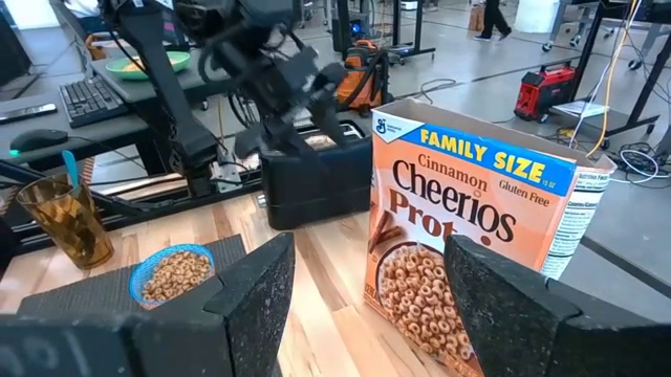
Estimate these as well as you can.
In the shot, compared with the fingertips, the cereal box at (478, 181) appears higher.
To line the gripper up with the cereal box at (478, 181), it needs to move 120 millimeters to the right.
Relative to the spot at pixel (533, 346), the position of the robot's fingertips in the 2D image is higher.
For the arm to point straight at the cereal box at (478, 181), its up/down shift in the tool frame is 47 millimeters down.
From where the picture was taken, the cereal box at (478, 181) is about 316 millimeters away.
